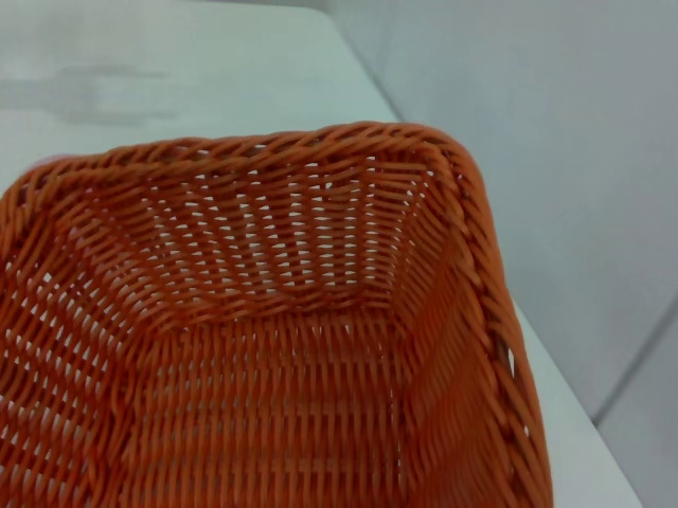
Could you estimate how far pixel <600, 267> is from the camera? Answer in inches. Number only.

13.7

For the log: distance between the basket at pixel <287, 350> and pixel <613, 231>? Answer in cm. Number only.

18.7

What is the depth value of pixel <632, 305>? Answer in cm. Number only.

32.8

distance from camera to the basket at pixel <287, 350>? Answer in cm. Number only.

36.3

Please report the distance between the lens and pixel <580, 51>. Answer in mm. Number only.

352

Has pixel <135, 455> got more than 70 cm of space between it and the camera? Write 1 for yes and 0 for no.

0

